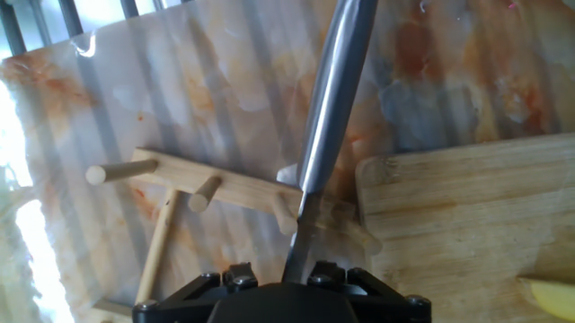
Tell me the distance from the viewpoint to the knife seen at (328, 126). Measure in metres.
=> 0.201 metres or so.
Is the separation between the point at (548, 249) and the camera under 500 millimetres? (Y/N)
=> Y
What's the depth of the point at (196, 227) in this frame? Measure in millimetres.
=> Somewhere near 290 millimetres.
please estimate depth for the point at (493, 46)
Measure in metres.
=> Roughly 0.303 metres from the viewpoint.
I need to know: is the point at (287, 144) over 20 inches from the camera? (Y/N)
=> N
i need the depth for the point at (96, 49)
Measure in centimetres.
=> 28.0 centimetres from the camera.
